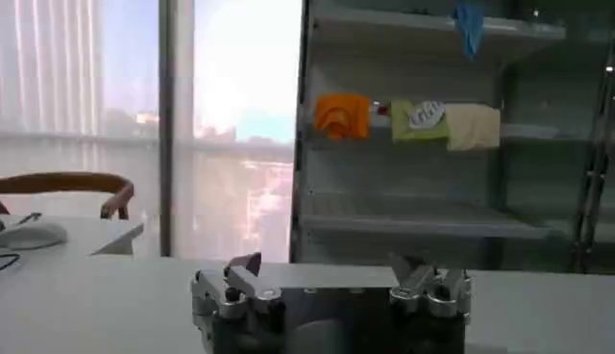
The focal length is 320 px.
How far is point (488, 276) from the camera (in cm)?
55.6
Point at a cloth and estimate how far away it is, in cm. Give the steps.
Position in the image: (342, 110)
Edges: (316, 116), (368, 116)
Apparent span = 368 − 316 = 52 px
Actual span ≈ 17.2 cm
Depth = focal length × actual span ÷ apparent span = 320 × 17.2 ÷ 52 = 105.8 cm
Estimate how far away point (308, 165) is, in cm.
144.4
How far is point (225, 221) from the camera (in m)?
1.704
